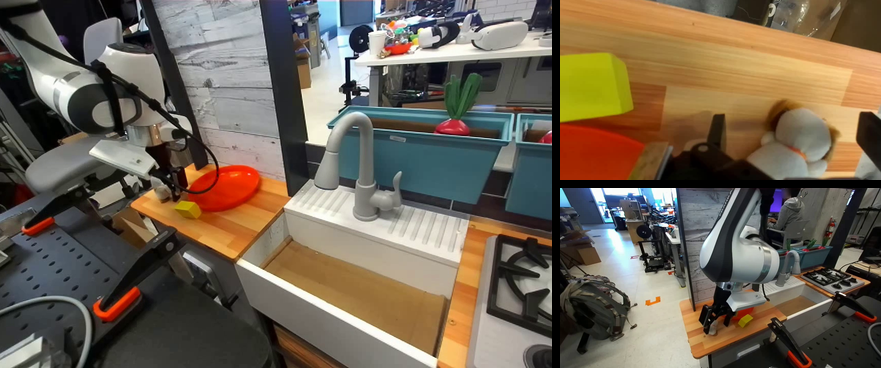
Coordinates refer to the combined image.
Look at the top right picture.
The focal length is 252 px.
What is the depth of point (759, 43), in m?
0.163
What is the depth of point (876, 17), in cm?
69.4
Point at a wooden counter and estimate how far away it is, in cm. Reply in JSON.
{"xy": [737, 60], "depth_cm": 16.2}
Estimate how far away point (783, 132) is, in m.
0.176
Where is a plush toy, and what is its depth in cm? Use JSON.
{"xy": [802, 136], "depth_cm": 17.0}
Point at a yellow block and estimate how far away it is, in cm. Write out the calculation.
Location: (573, 88)
Edge pixels: (574, 54), (582, 119)
Size in the image = sqrt((582 - 574)**2 + (119 - 54)**2) = 65 px
Actual size ~ 2.8 cm
Distance = focal length * actual size / size in the image = 252 * 2.8 / 65 = 10.9 cm
